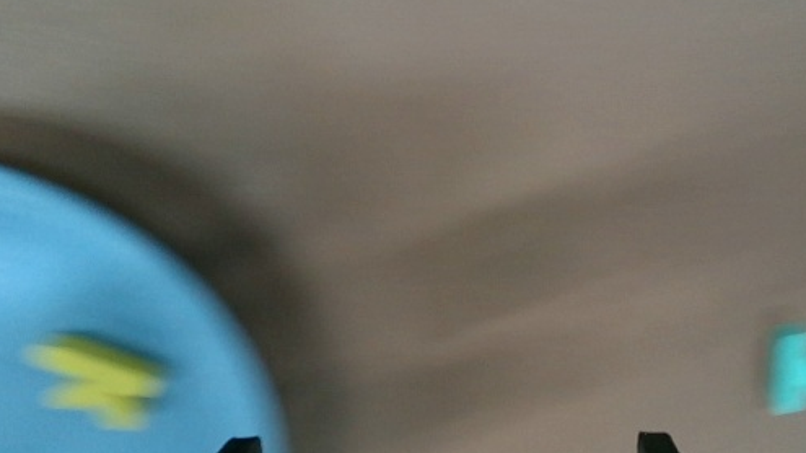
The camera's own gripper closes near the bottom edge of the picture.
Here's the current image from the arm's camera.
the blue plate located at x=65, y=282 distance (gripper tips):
5.1 inches.
